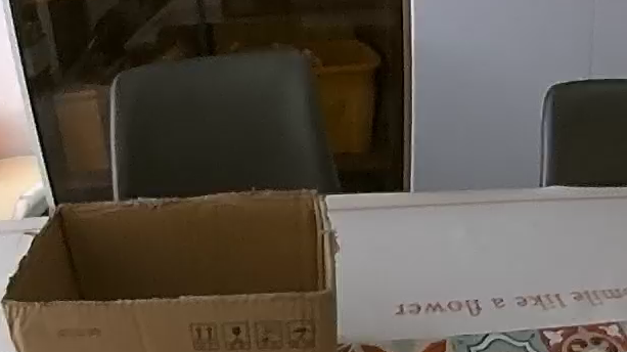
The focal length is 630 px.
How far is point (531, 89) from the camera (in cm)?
116.1
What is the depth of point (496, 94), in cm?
117.6
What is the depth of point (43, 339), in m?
0.43
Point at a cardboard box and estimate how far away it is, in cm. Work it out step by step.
Pixel: (163, 322)
Edge pixels: (10, 326), (335, 318)
Span in pixels = √((335 − 10)² + (326 − 318)²) = 325 px
Physical span ≈ 22.8 cm
Distance = focal length × physical span ÷ span in pixels = 630 × 22.8 ÷ 325 = 44.2 cm
